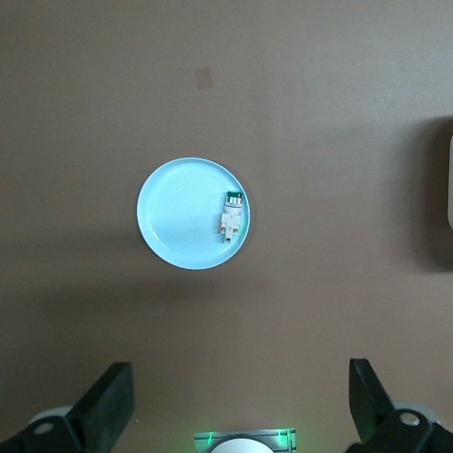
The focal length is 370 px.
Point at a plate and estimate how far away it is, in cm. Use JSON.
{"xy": [179, 222], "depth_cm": 61.2}
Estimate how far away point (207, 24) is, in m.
0.546
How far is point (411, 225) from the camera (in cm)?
60.7
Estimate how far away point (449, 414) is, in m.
0.684
